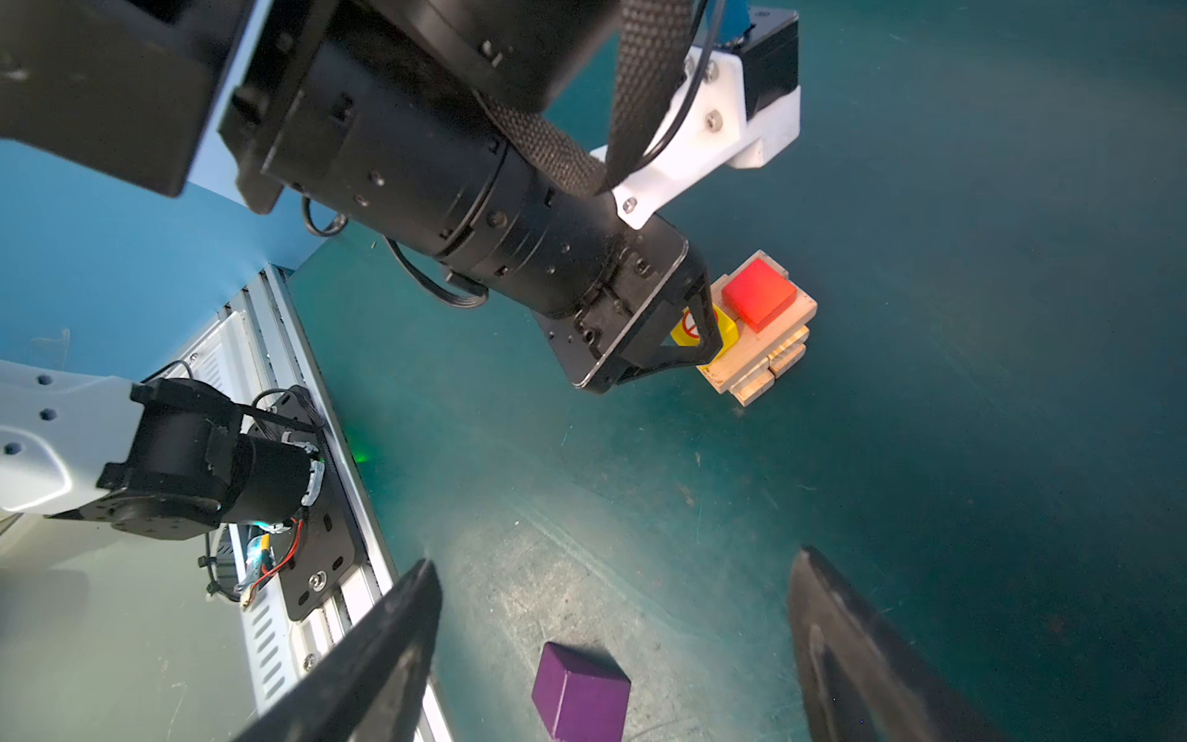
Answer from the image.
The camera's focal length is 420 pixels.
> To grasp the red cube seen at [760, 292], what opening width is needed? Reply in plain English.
Best guess: 34 mm.
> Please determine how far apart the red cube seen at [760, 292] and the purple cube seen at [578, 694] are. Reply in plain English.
Around 232 mm.
